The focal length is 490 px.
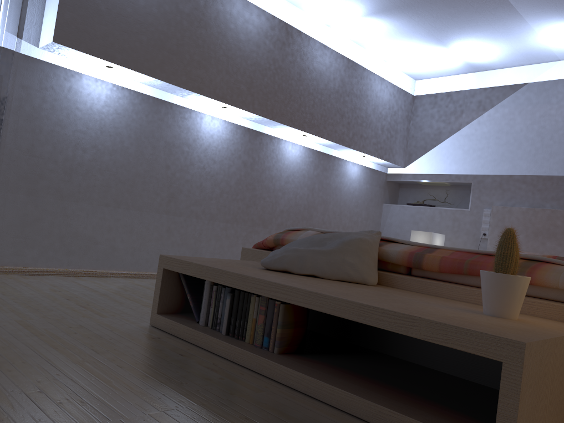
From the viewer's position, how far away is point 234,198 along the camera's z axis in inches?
162

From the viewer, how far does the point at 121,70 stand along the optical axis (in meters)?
3.20

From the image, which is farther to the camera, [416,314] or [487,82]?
[487,82]

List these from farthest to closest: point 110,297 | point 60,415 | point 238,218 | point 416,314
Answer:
point 238,218
point 110,297
point 416,314
point 60,415

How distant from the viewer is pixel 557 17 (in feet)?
12.4

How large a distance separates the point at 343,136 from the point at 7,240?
300 cm

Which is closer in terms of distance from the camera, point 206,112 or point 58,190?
point 58,190

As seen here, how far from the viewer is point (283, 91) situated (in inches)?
163

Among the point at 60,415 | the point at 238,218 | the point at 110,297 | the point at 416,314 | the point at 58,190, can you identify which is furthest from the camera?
the point at 238,218

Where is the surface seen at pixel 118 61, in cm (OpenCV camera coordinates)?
(-103, -94, 310)

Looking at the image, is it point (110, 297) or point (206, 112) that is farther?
point (206, 112)

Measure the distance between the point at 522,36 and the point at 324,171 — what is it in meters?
2.08

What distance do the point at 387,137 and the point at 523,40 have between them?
1.55 meters

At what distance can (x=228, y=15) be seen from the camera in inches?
145

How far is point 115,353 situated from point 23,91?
79.7 inches

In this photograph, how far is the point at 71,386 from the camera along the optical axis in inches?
50.2

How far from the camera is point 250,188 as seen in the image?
4241mm

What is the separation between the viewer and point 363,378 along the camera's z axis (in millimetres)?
1523

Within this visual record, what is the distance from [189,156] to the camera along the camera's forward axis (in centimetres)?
378

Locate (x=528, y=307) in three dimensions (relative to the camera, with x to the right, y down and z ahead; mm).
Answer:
(830, 326, 1661)

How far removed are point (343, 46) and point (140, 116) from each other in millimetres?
2154

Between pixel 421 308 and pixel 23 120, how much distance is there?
260 centimetres

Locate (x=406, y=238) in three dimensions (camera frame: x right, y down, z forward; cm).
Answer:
(137, 30, 543)
